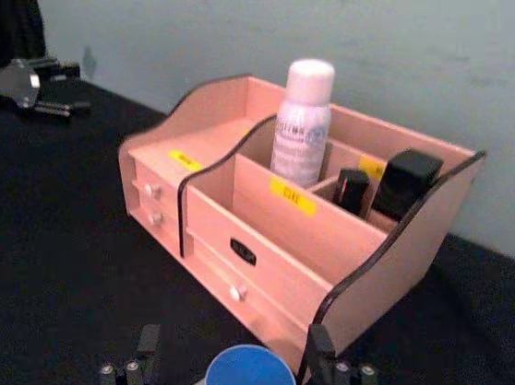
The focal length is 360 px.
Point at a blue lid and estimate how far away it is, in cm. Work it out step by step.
Pixel: (247, 377)
Edges: (206, 375), (295, 381)
Size in pixels = sqrt((295 - 206)**2 + (381 - 375)**2) = 89 px
Physical size ~ 5.3 cm
Depth = focal length * physical size / size in pixels = 360 * 5.3 / 89 = 21.4 cm
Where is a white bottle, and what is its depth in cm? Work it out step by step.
Pixel: (305, 110)
Edges: (291, 180), (315, 60)
Size in pixels = sqrt((315 - 291)**2 + (180 - 60)**2) = 122 px
Physical size ~ 9.7 cm
Depth = focal length * physical size / size in pixels = 360 * 9.7 / 122 = 28.6 cm
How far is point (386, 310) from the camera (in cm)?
32.3
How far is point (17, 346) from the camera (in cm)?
29.2
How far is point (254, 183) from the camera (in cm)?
33.5
